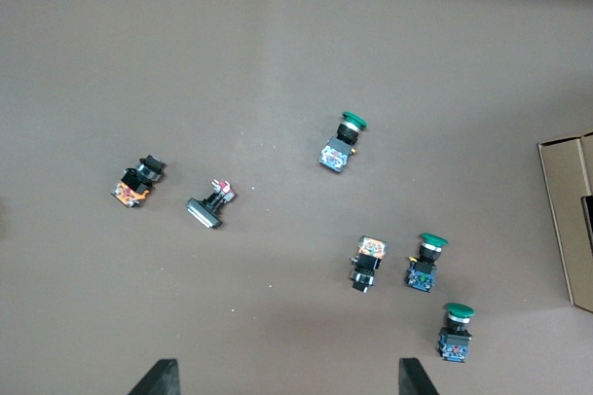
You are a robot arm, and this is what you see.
The green-capped push buttons at pixel 426,264: still ahead of the fingertips after they advance 0.7 m in the direction they face?
=> no
Tell me the sideways distance I'd have to cover to line up with the green-capped push buttons at pixel 426,264. I need it in meters. Count left as positive.
=> -0.170
